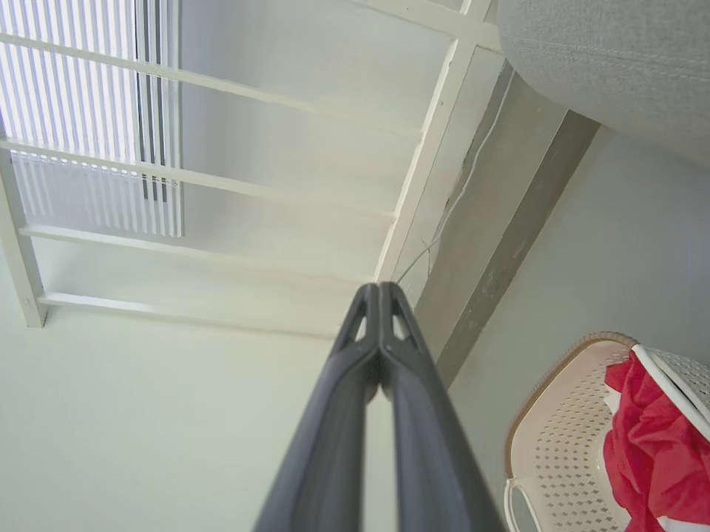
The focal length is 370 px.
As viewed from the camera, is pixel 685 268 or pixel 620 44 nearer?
pixel 620 44

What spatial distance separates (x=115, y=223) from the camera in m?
0.885

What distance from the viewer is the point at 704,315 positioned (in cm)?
38.8

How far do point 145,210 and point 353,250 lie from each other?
0.560 meters

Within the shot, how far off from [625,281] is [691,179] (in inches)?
6.07

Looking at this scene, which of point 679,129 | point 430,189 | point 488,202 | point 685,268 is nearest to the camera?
point 679,129

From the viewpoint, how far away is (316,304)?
1070 millimetres

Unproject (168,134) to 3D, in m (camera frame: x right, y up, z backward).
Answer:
(-0.380, 0.271, -0.748)

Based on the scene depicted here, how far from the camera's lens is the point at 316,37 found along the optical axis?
2.669ft

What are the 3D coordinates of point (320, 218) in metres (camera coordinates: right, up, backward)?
(-0.098, 0.138, -1.059)

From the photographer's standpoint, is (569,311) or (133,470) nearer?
(569,311)

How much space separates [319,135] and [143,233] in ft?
1.664

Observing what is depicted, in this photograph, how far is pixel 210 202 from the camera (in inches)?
40.02

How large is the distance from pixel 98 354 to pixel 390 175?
891 millimetres

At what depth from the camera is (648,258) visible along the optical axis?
47.1 cm

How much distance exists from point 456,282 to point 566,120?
0.416m

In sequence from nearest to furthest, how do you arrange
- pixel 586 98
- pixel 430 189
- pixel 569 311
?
pixel 586 98
pixel 569 311
pixel 430 189

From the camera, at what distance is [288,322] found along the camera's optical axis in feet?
3.351

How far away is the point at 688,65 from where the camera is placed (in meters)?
0.162

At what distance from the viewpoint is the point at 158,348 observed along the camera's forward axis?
957mm

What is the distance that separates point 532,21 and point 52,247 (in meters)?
1.136

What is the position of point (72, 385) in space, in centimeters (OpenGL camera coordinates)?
(-69.5, -29.5, -89.6)

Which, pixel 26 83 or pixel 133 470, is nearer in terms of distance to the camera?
pixel 26 83
